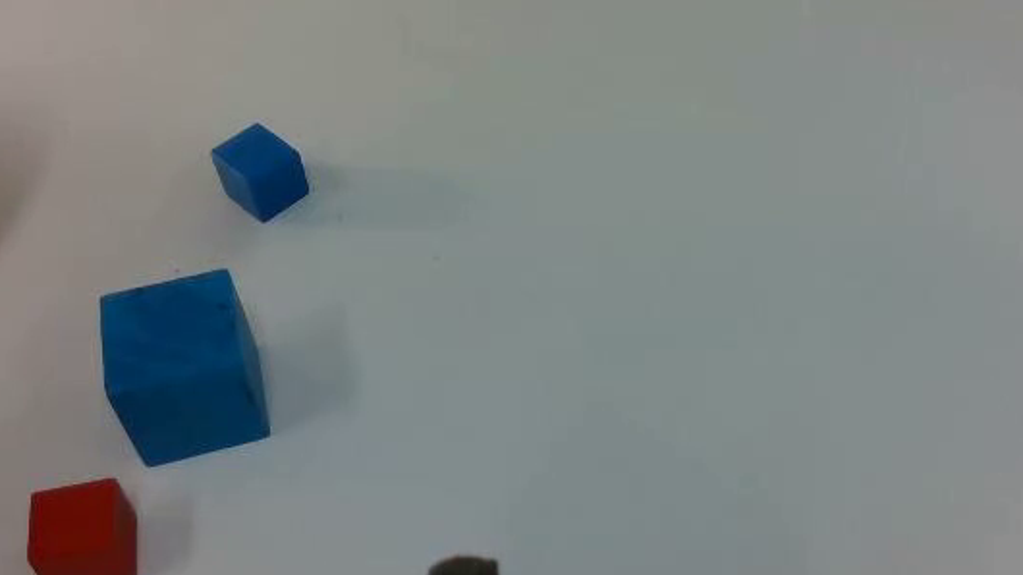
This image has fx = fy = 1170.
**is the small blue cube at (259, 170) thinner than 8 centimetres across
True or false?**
True.

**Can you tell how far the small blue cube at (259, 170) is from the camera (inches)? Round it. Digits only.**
21

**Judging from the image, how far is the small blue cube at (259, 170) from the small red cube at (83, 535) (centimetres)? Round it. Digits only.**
19

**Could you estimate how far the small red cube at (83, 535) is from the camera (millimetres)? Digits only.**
409

